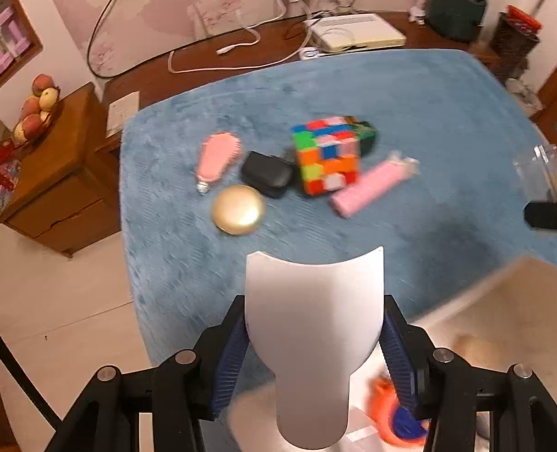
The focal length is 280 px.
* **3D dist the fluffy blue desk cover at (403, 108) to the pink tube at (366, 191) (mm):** 165
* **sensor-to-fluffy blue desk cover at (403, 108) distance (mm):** 340
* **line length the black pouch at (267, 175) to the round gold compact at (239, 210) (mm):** 46
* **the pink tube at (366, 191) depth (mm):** 278
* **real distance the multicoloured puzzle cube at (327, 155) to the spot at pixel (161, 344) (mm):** 250
